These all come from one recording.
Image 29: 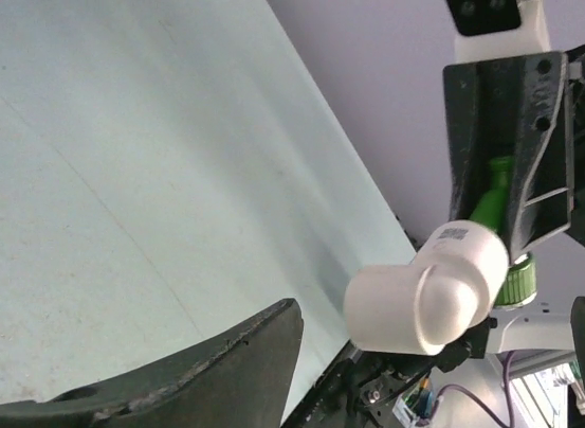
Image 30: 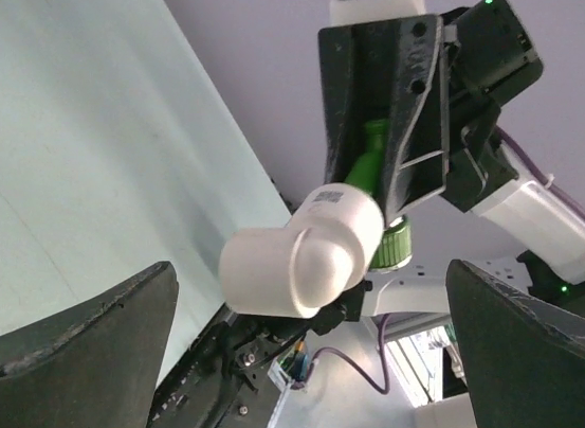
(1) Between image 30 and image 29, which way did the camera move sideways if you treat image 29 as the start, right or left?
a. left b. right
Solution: b
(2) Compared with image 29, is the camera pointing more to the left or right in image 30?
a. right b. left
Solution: a
